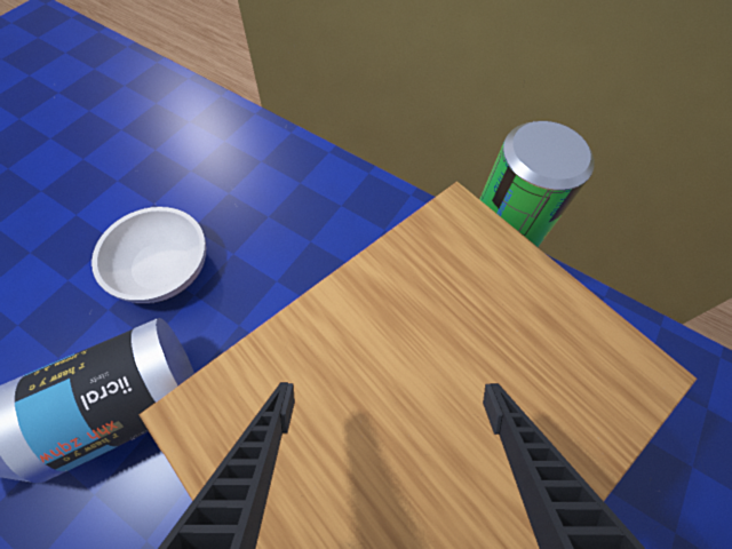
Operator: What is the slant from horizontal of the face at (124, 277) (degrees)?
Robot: ~34°
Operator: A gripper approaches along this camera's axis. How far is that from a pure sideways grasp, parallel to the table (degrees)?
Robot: ~62°
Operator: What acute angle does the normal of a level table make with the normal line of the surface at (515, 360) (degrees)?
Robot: ~0°
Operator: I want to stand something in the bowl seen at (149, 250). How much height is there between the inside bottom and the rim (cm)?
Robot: ~2.2 centimeters
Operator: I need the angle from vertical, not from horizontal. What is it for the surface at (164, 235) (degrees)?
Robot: ~57°
